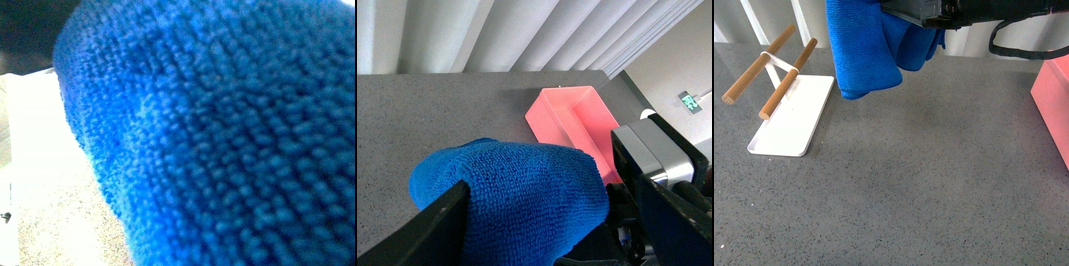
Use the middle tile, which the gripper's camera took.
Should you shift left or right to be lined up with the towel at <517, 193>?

Left.

